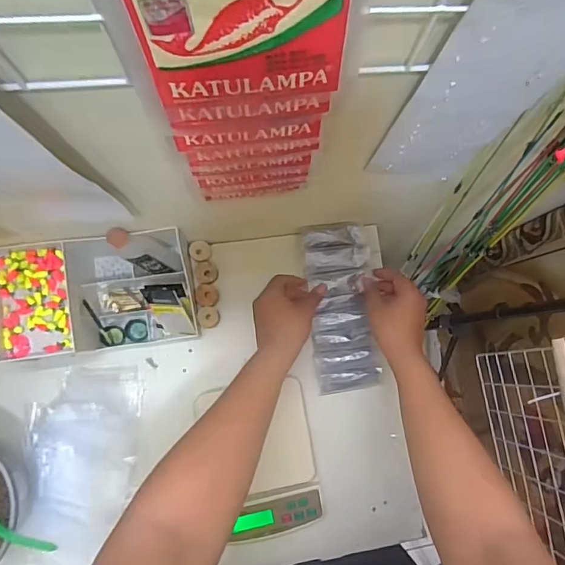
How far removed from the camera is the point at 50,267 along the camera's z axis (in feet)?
2.073

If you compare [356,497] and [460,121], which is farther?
[356,497]

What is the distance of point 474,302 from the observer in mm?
1125

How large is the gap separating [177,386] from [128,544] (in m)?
0.336

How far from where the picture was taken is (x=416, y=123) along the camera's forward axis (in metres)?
0.383

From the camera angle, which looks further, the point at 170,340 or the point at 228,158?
the point at 170,340

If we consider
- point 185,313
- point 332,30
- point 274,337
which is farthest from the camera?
point 185,313

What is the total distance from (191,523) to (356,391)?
0.377m

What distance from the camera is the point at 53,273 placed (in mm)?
630

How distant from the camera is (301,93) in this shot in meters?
0.278

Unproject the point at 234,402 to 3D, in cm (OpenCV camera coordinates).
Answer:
(-4.8, 12.5, 47.8)

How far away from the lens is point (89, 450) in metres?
0.665

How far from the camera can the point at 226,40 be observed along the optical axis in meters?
0.233

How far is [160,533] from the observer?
0.364 m

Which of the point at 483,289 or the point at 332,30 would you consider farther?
the point at 483,289

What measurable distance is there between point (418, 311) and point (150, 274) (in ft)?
1.227

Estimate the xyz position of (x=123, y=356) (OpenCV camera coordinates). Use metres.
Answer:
(-0.226, 0.109, 0.695)

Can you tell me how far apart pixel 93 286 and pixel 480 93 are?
1.904ft

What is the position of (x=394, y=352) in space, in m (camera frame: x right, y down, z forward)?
(0.145, 0.090, 0.571)

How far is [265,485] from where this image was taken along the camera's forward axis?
62.7 cm

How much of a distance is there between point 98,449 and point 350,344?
38.3 centimetres

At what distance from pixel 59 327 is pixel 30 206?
14.9cm

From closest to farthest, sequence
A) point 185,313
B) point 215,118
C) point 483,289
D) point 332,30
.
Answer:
point 332,30, point 215,118, point 185,313, point 483,289
